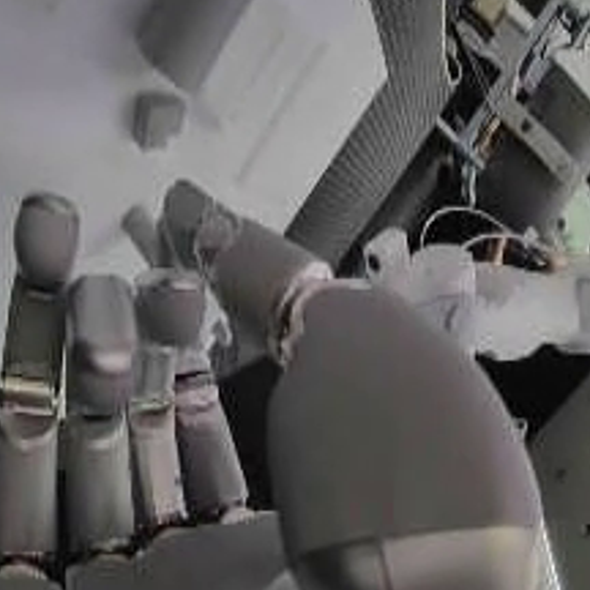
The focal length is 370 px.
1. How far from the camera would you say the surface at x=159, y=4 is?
127 mm from the camera.
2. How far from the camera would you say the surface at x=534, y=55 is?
1309 mm from the camera.
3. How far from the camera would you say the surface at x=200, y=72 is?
140 mm from the camera.
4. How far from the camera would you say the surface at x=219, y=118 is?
219 mm from the camera.
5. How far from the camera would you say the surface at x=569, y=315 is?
444 mm from the camera.
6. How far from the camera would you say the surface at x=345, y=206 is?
627 mm from the camera.
